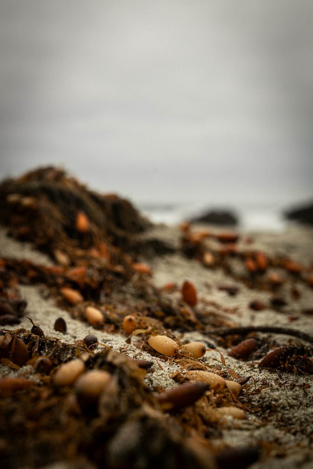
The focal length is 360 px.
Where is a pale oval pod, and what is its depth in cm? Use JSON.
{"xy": [206, 378], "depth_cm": 35.8}
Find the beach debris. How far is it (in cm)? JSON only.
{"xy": [182, 395], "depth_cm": 33.2}
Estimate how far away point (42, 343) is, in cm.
36.7
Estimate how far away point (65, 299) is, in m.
0.52
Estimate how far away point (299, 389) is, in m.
0.37
